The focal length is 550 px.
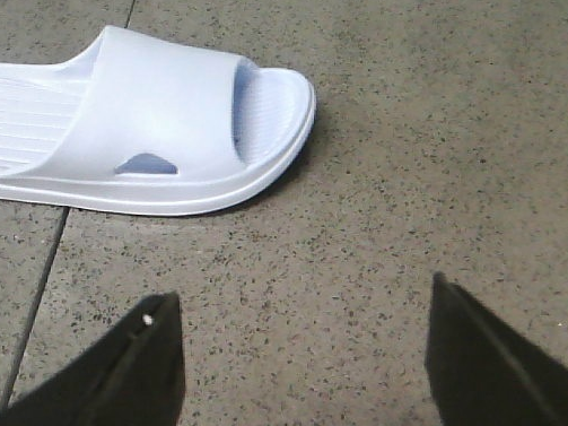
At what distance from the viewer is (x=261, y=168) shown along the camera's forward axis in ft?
0.977

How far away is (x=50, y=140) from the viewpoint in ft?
1.004

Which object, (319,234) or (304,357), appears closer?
(304,357)

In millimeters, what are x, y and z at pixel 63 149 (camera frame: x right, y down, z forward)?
(-109, -32, 278)

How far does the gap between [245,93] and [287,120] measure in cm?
3.4

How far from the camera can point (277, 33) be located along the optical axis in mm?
406

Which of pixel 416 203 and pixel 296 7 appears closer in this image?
pixel 416 203

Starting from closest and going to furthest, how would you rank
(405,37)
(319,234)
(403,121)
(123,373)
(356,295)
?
(123,373) → (356,295) → (319,234) → (403,121) → (405,37)

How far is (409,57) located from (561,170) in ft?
0.428

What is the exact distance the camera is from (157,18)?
1.352 feet

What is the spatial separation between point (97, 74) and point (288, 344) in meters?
0.167

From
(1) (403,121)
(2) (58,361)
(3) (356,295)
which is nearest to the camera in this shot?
(2) (58,361)

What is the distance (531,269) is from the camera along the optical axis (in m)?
0.293

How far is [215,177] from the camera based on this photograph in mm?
292

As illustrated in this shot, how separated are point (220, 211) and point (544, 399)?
247 mm

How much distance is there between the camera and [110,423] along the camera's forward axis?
0.080m

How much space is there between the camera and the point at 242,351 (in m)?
0.263

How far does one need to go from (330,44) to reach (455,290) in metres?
0.321

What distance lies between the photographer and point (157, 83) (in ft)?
0.961

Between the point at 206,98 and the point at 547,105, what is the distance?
0.750ft

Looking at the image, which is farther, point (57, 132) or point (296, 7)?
point (296, 7)

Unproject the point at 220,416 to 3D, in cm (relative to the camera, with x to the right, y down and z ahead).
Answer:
(-2.7, 8.7, 24.7)

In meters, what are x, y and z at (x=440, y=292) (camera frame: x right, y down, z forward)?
(0.031, 0.016, 0.111)
